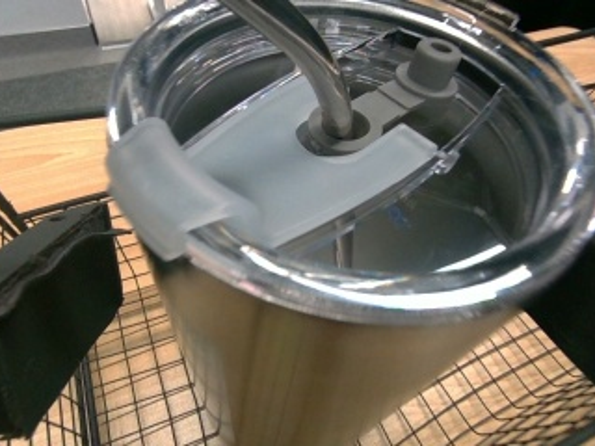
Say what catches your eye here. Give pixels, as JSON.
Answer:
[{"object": "bent straw", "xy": [298, 47]}, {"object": "tumbler", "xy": [307, 370]}]

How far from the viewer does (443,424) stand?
195 millimetres

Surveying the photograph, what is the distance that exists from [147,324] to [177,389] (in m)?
0.038

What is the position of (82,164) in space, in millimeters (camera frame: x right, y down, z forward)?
(-148, -40, 276)

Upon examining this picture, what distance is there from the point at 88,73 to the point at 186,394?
1.434 metres

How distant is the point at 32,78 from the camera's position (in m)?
1.291

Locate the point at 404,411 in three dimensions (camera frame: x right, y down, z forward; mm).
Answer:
(52, 92, 196)

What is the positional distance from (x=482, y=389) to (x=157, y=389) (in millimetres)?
163

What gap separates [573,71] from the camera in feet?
1.327

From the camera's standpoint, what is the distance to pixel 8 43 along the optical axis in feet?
4.538

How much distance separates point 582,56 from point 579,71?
3.3 cm

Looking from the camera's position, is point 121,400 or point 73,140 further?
point 73,140

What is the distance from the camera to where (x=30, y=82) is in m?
1.279

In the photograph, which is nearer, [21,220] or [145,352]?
[21,220]

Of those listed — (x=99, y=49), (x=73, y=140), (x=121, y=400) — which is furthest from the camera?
(x=99, y=49)

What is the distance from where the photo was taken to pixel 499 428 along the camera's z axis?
196 mm

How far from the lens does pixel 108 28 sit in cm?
150.9

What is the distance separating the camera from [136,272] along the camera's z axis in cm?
22.7
